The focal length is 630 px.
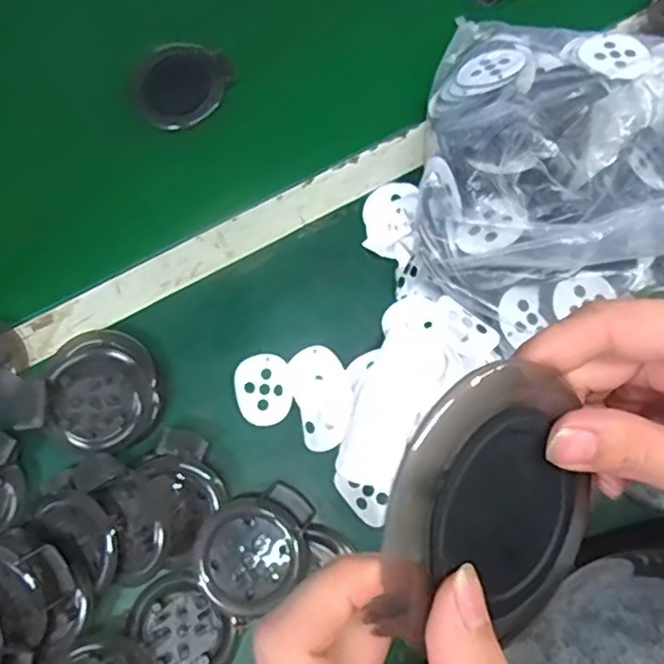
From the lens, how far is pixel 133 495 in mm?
504

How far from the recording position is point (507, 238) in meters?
0.518

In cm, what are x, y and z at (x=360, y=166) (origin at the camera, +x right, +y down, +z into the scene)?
(2.8, -16.0, 60.7)

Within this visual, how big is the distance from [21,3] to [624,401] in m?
0.802

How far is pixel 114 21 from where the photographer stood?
0.769 m

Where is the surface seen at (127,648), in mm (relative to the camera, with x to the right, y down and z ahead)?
(-165, 255, 505)

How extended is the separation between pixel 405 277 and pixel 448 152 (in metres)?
0.116

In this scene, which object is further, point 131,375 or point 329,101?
point 329,101

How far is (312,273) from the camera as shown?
0.584 m

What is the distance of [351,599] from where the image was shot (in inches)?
6.21

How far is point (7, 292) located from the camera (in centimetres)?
79.5

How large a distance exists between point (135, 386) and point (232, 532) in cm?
14.9

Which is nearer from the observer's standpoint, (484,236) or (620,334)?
(620,334)

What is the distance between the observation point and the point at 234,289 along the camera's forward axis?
0.583m

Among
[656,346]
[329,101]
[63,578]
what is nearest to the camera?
[656,346]

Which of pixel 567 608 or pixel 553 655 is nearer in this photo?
pixel 553 655

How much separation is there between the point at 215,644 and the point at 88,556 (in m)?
0.126

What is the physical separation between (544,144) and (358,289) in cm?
20.2

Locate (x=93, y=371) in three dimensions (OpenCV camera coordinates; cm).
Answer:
(-20.2, 3.3, 53.2)

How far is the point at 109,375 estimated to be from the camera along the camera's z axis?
0.532 meters

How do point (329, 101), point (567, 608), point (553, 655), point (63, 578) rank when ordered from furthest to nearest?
point (329, 101) → point (63, 578) → point (567, 608) → point (553, 655)

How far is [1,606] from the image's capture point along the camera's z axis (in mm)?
493

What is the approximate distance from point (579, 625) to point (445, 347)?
0.916 ft
